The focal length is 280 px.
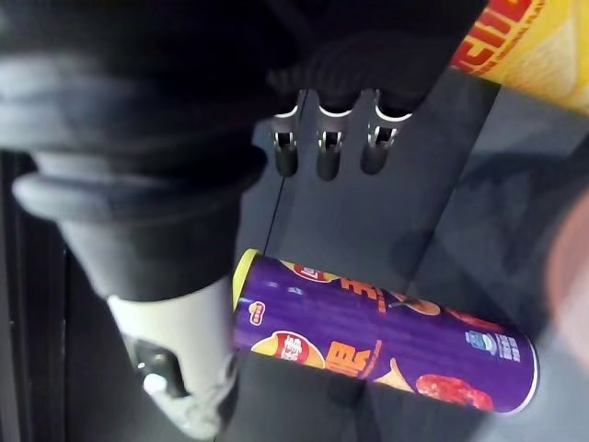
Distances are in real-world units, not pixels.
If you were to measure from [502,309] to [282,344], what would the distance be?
0.192m

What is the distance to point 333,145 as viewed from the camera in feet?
0.487

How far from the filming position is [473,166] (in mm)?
329

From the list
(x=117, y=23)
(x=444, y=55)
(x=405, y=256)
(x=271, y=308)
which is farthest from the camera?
(x=405, y=256)

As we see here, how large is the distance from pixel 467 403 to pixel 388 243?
0.734 ft

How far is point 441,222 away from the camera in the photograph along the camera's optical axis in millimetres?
371

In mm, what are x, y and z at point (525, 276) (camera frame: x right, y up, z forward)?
(187, -35, 217)

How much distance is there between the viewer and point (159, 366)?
7.1 centimetres

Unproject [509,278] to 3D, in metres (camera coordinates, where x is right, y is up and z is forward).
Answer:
(0.186, -0.039, 0.232)

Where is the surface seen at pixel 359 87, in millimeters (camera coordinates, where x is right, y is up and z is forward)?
(17, 35, 67)

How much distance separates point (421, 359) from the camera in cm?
17.8

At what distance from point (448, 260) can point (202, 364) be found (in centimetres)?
33.6

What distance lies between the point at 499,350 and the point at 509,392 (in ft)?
0.091

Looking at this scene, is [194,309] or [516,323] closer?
[194,309]

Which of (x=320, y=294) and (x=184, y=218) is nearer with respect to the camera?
(x=184, y=218)

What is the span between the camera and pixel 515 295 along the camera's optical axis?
22.2 cm

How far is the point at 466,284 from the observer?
0.286 metres

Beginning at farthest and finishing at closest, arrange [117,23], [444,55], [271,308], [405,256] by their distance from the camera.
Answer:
[405,256], [271,308], [444,55], [117,23]

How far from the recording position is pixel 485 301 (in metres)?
0.253

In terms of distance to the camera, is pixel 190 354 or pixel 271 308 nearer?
pixel 190 354

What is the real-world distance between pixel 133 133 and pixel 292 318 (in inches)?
5.82

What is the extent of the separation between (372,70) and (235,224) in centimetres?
4.6

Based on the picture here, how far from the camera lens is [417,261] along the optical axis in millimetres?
395
